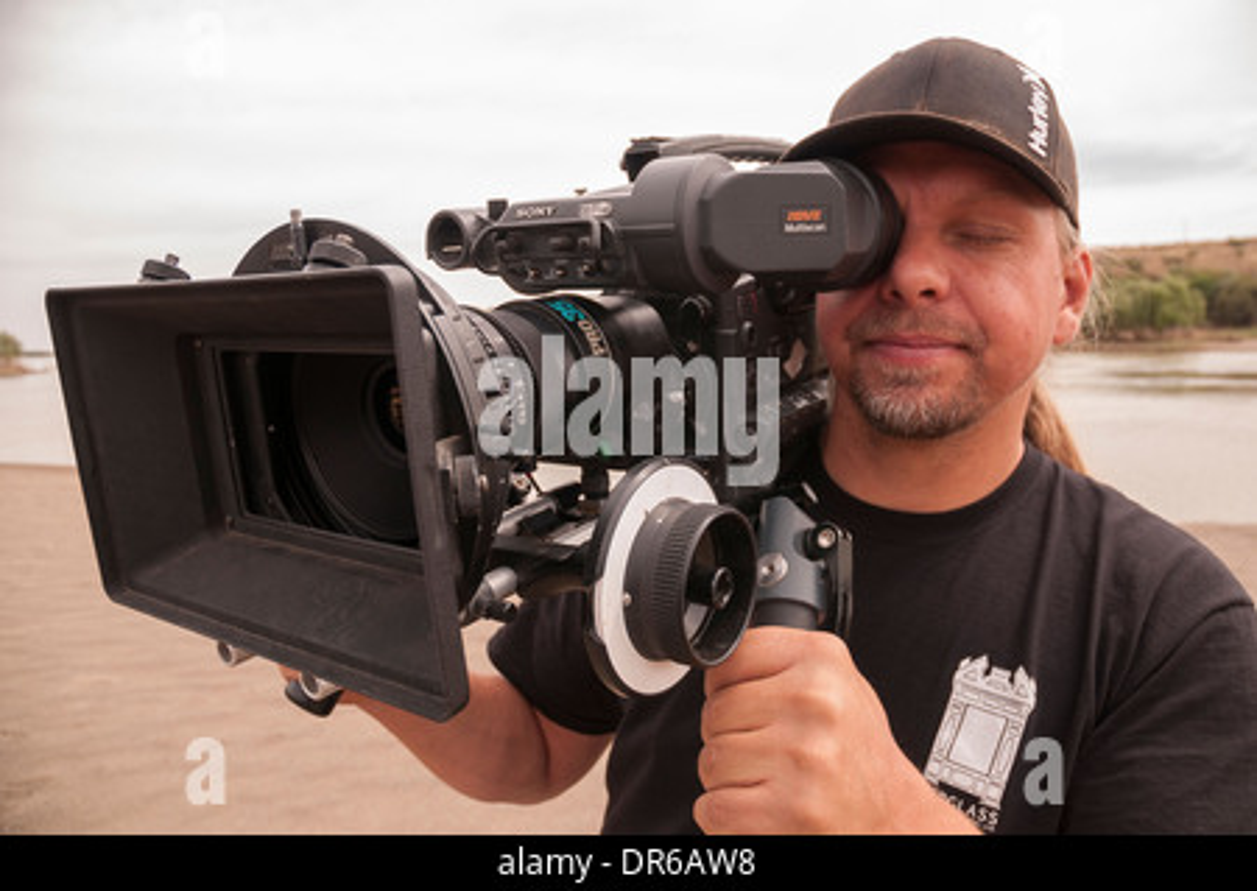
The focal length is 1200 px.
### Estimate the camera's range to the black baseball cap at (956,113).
The camera is 34.7 in from the black baseball cap at (956,113).

